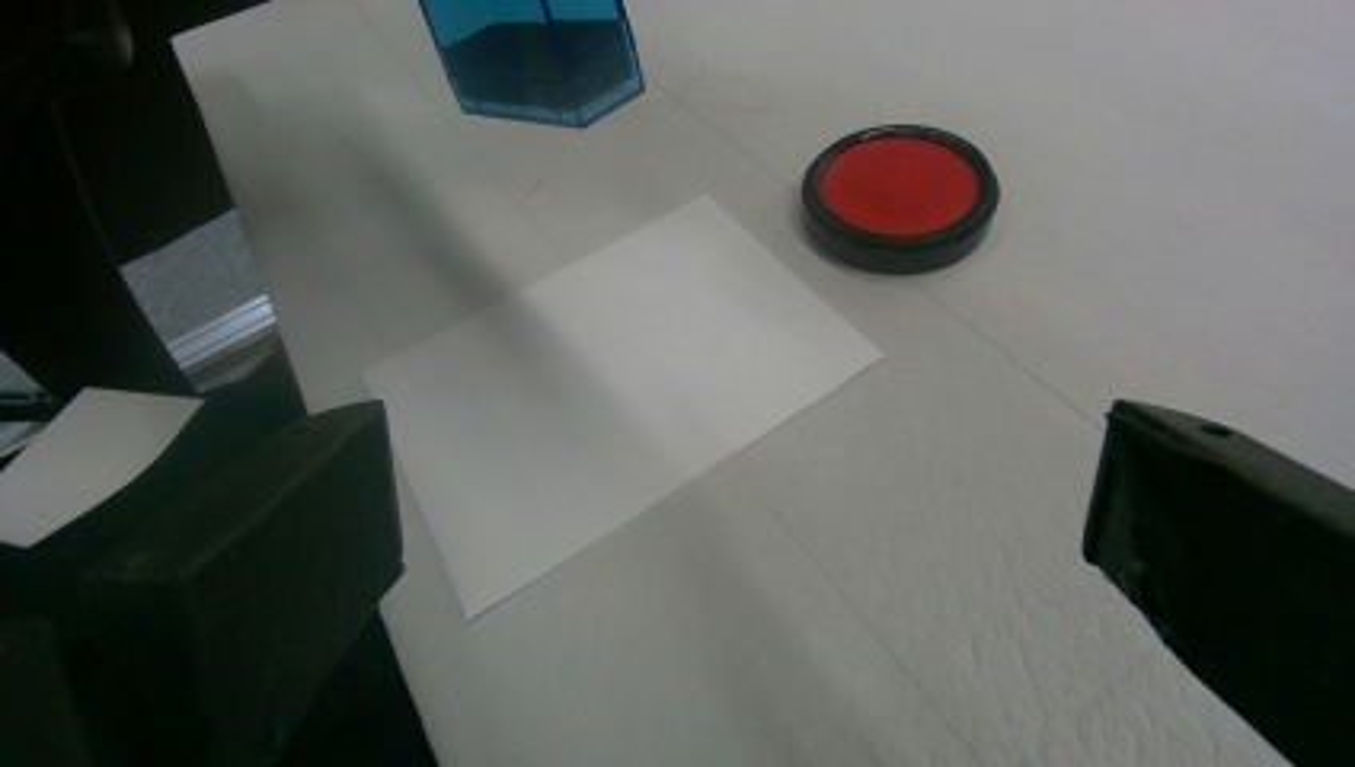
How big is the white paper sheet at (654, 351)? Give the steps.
Real span ≈ 14.7 cm
Edges: (415, 496), (788, 272)
Span in the image = √((788 − 415)² + (496 − 272)²) = 435 px
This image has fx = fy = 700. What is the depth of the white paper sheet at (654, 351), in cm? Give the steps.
Distance = focal length × real span ÷ span in the image = 700 × 14.7 ÷ 435 = 23.7 cm
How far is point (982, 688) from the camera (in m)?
0.165
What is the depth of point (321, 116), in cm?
35.2
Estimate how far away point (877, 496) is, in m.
0.197
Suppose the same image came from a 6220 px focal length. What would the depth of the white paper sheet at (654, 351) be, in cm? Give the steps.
Distance = focal length × real span ÷ span in the image = 6220 × 14.7 ÷ 435 = 210.2 cm
